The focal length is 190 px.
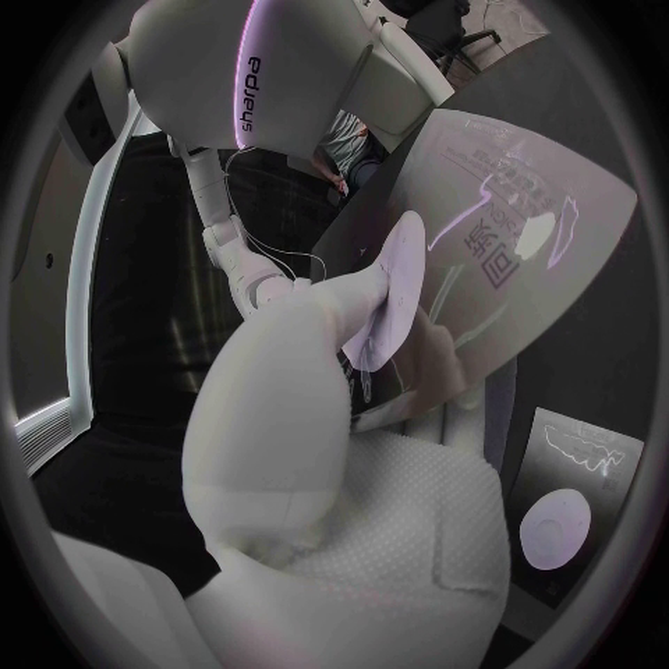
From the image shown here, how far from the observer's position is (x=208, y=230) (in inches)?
14.66

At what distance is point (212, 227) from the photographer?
1.225ft

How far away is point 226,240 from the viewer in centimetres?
37.5

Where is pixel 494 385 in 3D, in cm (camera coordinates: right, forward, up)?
(16.6, 15.6, -4.4)

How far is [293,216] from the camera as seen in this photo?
3.428 feet

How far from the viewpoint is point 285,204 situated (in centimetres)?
103.2

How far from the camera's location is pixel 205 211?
0.35 metres

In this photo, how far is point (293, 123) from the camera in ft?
0.67

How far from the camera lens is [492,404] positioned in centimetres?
15.3

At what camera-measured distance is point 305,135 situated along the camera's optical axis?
0.743 feet
